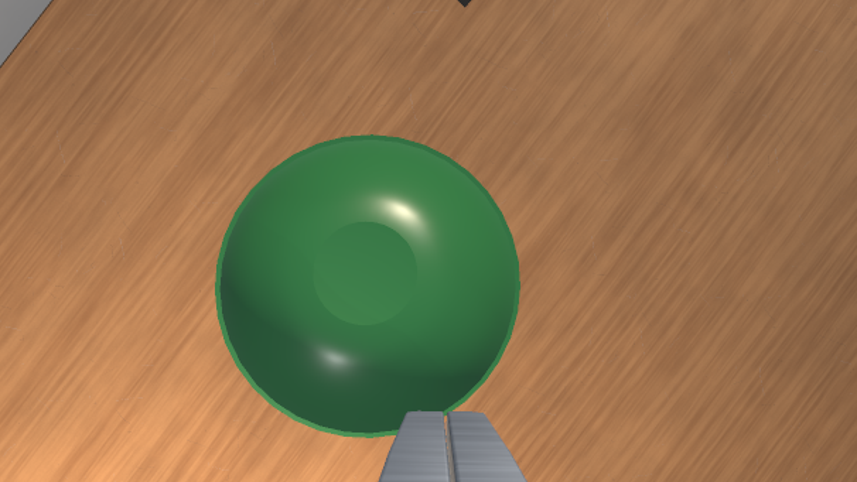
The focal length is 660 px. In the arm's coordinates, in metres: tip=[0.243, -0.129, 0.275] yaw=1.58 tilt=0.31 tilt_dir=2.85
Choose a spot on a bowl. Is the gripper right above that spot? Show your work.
Bowl: at (366, 284)
Spot straight below the gripper: (366, 258)
Gap right in the image ≈ 0.001 m
Gap up in the image ≈ -0.018 m
Image right, in the arm's axes = (cos(yaw), sin(yaw)) = (cos(1.58), sin(1.58)) = (-0.009, 1.000)
Image up, in the arm's axes = (-sin(yaw), cos(yaw)) = (-1.000, -0.009)
Move = gap right · image right + gap up · image up = 0.001 · (-0.009, 1.000) + (-0.018) · (-1.000, -0.009) = (0.018, 0.001) m
New position = tip + move = (0.243, -0.129) + (0.018, 0.001) = (0.261, -0.128) m
Distance to move = √(0.018² + 0.001²) = 0.018 m
Lined up (within 0.02 m)? 0.018 < 0.02, so yes
